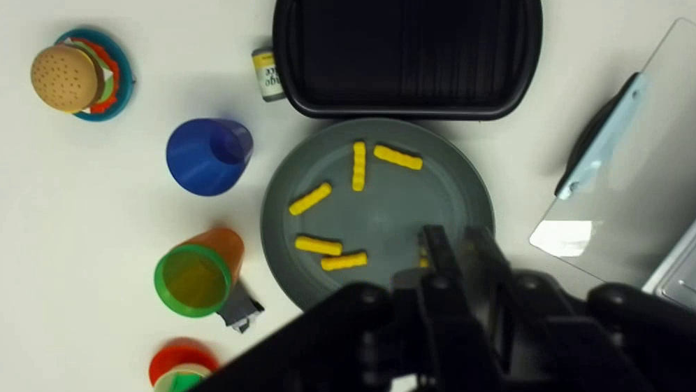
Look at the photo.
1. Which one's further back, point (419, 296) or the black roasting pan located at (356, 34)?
The black roasting pan located at (356, 34).
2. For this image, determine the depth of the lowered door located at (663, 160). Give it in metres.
About 0.526 m.
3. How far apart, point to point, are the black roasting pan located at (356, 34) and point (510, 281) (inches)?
About 17.3 in.
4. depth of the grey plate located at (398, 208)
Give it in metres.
About 0.571 m.
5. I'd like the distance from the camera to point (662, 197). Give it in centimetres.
About 53.7 cm.
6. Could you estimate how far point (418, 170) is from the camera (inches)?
About 21.5 in.
